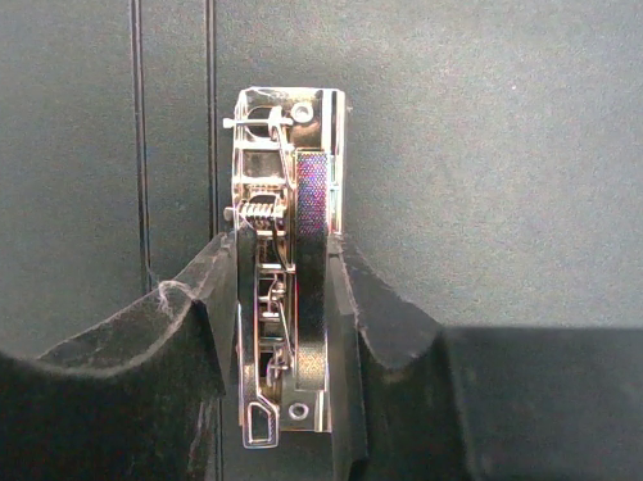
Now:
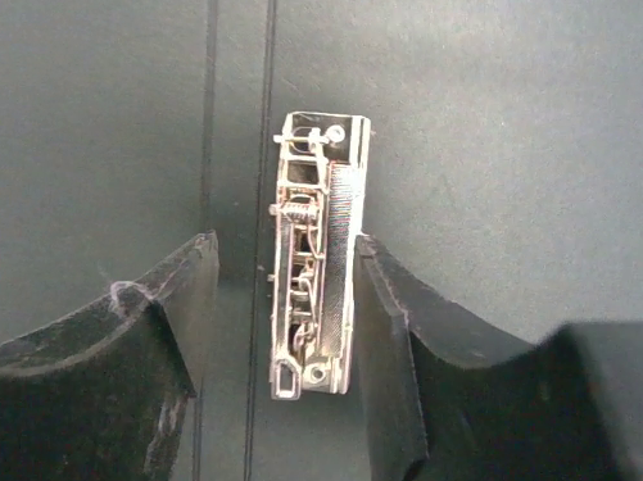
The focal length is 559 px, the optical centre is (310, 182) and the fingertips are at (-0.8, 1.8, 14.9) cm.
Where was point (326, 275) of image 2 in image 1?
[300, 290]
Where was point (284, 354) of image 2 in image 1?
[255, 393]
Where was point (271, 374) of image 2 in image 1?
[241, 418]
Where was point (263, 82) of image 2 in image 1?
[206, 52]
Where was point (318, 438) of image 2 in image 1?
out of view
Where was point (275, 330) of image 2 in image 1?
[242, 364]
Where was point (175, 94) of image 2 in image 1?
[95, 74]
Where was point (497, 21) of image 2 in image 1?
out of view
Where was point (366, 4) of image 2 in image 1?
out of view
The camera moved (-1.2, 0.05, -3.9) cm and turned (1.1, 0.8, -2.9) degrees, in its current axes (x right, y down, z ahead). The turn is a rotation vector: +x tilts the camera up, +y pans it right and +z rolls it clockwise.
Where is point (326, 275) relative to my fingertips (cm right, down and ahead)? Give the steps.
Same point in image 1: (300, 290)
Lens distortion: small
With the camera's turn undone = (300, 290) rotated by (-1.1, -0.8, 2.9) degrees = (286, 300)
Parallax in x = 286 - 326 = -40 px
Pixels from centre = 286 - 310 = -24 px
Depth = (focal length * move right - pixels from centre * move ahead) / parallax = (559 * (-1.2) - (-24) * (-3.9)) / (-40) = (-670.8 - 93.6) / (-40) = -764.4 / (-40) = 19.1 cm
Right of the camera = (x - centre x) * depth / focal length = (326 - 310) * 19.1 / 559 = 0.5 cm
Down from the camera = (y - centre y) * depth / focal length = (275 - 182) * 19.1 / 559 = 3.2 cm
Offset = (right, down, depth) - fingertips = (0.5, 3.2, 19.1) - (-0.8, 1.8, 14.9) = (1.3, 1.4, 4.2) cm
Between the fingers? no
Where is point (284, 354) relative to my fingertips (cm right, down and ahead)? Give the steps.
Same point in image 1: (255, 393)
Lens distortion: small
With the camera's turn undone = (255, 393) rotated by (-1.1, -0.8, 2.9) degrees = (236, 402)
Parallax in x = 236 - 284 = -48 px
Pixels from centre = 236 - 310 = -74 px
Depth = (focal length * move right - pixels from centre * move ahead) / parallax = (559 * (-1.2) - (-74) * (-3.9)) / (-48) = (-670.8 - 288.6) / (-48) = -959.4 / (-48) = 20.0 cm
Right of the camera = (x - centre x) * depth / focal length = (284 - 310) * 20.0 / 559 = -0.9 cm
Down from the camera = (y - centre y) * depth / focal length = (354 - 182) * 20.0 / 559 = 6.2 cm
Offset = (right, down, depth) - fingertips = (-0.9, 6.2, 20.0) - (-0.8, 1.8, 14.9) = (-0.1, 4.4, 5.1) cm
Between the fingers? no
